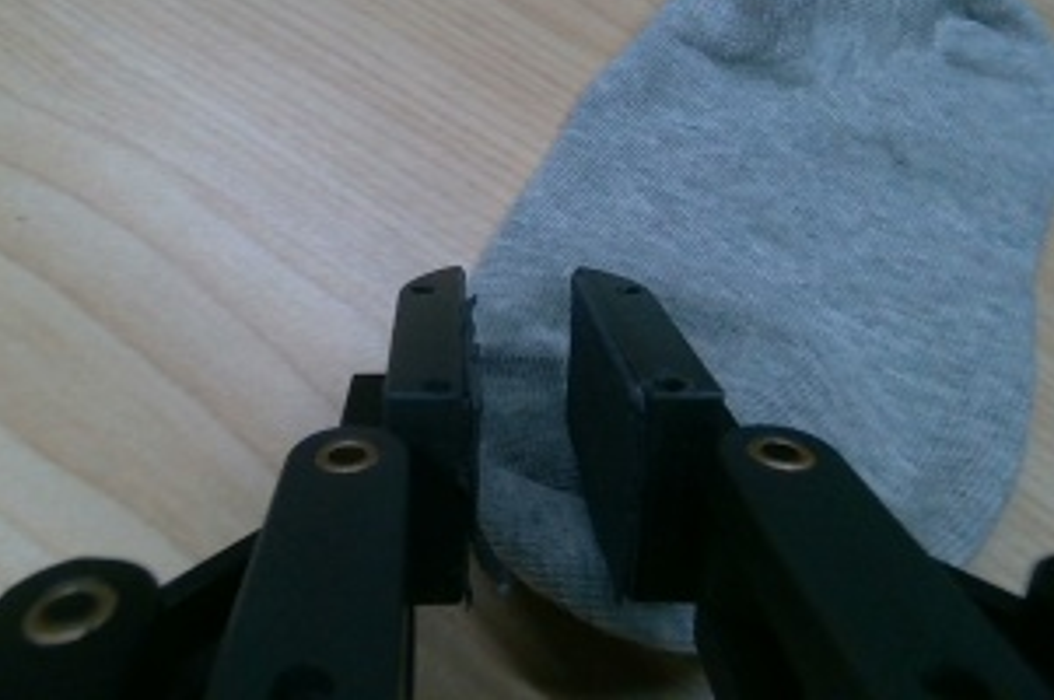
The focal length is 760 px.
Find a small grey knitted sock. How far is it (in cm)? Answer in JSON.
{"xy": [803, 166], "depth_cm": 13.2}
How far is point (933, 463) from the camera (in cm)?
9.8
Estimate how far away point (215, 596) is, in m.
0.063
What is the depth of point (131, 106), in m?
0.134
